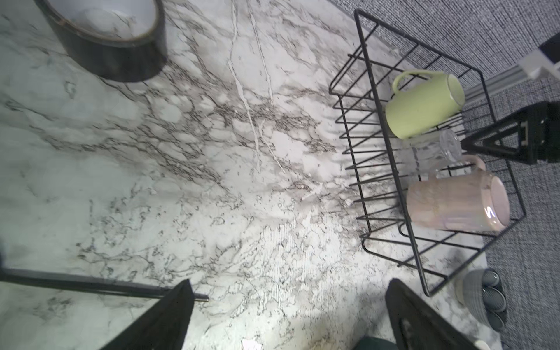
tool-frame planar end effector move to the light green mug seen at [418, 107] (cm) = right 23; up 4
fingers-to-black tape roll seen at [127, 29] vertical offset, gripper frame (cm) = up 13
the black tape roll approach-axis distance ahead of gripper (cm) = 21
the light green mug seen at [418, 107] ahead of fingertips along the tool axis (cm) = 30
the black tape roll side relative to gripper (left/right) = left
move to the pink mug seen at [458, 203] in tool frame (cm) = right 27; down 8; forward 19
